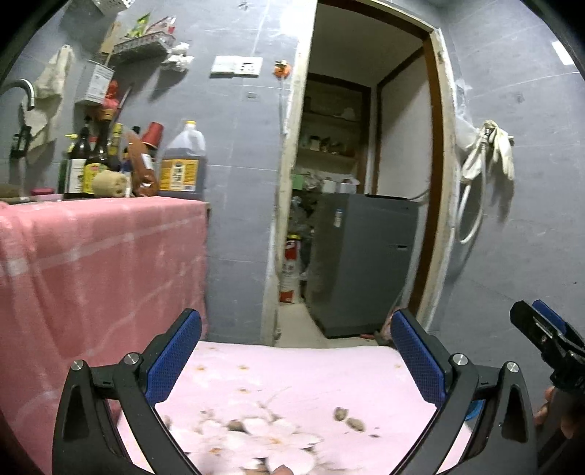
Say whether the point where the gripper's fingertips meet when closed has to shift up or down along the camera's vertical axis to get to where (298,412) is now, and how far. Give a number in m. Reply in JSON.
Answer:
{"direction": "down", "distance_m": 0.189}

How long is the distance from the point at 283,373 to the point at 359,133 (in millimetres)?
2136

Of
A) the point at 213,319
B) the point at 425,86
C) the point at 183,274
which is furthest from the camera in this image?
the point at 425,86

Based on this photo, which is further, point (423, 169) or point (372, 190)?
point (372, 190)

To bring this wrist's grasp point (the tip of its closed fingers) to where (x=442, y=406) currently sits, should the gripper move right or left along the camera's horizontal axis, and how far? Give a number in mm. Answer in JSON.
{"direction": "right", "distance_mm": 45}

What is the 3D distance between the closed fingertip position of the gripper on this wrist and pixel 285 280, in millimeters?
1564

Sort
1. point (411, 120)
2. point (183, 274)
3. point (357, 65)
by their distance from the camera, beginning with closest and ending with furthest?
point (183, 274) → point (411, 120) → point (357, 65)

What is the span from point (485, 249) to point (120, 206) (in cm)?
111.6

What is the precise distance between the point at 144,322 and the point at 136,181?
1.273 feet

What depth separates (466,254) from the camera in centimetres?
79.3

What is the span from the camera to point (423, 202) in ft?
3.833

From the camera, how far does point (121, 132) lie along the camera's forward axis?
517mm

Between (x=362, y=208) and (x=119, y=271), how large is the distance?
1.086 meters

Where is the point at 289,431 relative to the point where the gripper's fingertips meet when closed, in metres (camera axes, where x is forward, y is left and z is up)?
(0.074, 0.005, -0.191)

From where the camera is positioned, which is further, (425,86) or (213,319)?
(425,86)

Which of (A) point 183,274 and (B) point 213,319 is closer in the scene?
(A) point 183,274

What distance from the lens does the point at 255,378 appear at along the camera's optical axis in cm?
29.6

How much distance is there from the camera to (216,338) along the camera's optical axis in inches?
29.82

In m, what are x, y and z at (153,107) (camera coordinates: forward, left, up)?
(0.562, 0.495, 0.490)

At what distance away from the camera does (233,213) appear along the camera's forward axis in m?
0.682

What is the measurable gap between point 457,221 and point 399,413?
72.3 cm

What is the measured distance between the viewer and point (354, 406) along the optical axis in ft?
0.827

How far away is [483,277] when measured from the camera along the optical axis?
0.676 m

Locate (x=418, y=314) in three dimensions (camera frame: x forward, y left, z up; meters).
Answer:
(0.915, -0.593, -0.325)

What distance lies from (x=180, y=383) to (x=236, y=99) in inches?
30.19

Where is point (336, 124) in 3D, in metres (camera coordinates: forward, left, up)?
(1.886, -0.407, 1.154)

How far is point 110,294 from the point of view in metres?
0.188
